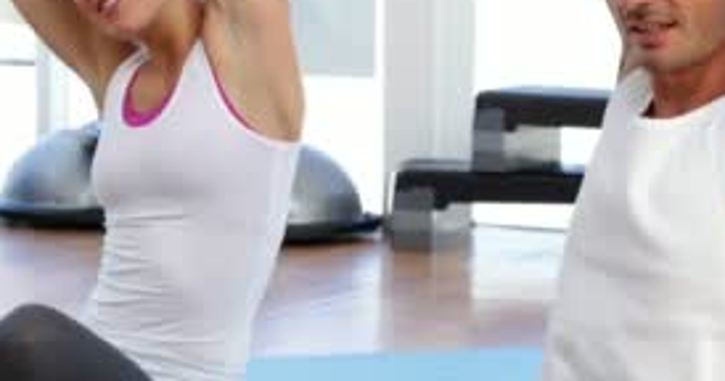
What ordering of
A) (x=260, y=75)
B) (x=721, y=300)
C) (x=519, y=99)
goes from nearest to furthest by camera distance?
(x=721, y=300)
(x=260, y=75)
(x=519, y=99)

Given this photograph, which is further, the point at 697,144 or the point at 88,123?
the point at 88,123

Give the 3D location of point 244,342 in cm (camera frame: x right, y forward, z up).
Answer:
(-15, 315, -19)

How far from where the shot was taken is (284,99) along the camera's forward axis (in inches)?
120

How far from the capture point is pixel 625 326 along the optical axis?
2269mm

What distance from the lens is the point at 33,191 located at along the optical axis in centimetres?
694

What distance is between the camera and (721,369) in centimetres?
223

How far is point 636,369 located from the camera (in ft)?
7.41

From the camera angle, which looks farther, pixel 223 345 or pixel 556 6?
pixel 556 6

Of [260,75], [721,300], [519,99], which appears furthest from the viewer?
[519,99]

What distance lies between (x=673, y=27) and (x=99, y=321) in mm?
1084

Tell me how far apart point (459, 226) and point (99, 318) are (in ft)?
12.4

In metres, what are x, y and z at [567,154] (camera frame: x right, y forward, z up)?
(0.59, 7.28, 0.10)

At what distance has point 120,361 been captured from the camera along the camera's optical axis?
295 centimetres

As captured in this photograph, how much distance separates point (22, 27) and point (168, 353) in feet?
15.8

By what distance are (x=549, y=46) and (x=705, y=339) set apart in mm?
4877

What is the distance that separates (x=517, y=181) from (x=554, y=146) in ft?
0.51

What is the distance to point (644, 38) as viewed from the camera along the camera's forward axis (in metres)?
2.33

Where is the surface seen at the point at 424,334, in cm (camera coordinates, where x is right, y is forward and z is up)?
(13, 528, -30)

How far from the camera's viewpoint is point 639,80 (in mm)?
2433

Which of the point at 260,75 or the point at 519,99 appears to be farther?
the point at 519,99

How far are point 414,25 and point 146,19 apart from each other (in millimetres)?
4006

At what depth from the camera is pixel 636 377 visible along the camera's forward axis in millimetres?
2258
